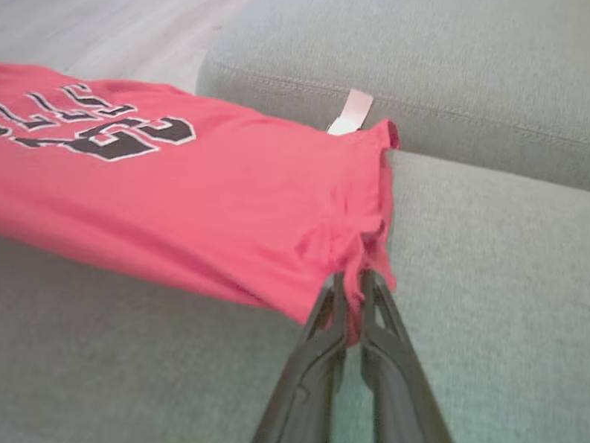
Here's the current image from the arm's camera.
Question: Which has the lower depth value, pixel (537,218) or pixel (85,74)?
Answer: pixel (537,218)

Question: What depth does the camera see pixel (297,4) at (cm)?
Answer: approximately 49.6 cm

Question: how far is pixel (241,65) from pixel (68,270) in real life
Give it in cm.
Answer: approximately 32.3 cm

